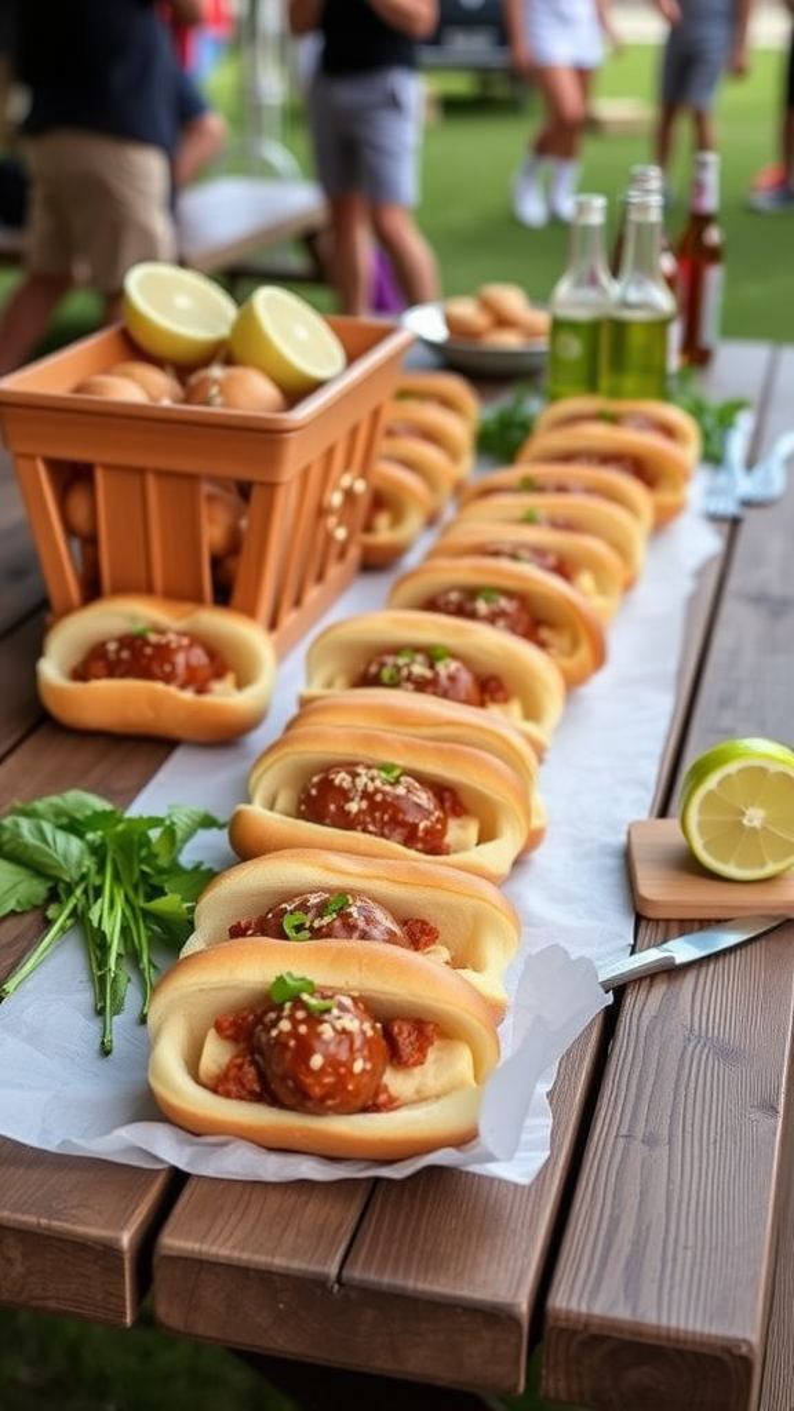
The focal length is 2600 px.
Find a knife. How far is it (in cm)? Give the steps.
Location: (684, 950)
Opposite edges: (598, 979), (789, 918)
Size in the image = √((789 − 598)² + (979 − 918)²) = 201 px
Real size ≈ 10.7 cm
Distance from the camera = focal length × real size / size in the image = 2600 × 10.7 / 201 = 138.4 cm
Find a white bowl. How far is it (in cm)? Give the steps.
Location: (472, 349)
Opposite edges: (401, 320), (542, 369)
Size in the image = √((542 − 401)² + (369 − 320)²) = 149 px
Real size ≈ 13.2 cm
Distance from the camera = focal length × real size / size in the image = 2600 × 13.2 / 149 = 230.3 cm
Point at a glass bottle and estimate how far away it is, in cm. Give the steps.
Location: (702, 266)
Opposite edges: (696, 364), (705, 153)
Size in the image = √((705 − 696)² + (364 − 153)²) = 211 px
Real size ≈ 19.2 cm
Distance from the camera = focal length × real size / size in the image = 2600 × 19.2 / 211 = 236.6 cm
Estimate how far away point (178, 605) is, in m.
1.654
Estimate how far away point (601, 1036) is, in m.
1.342
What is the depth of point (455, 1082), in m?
1.254
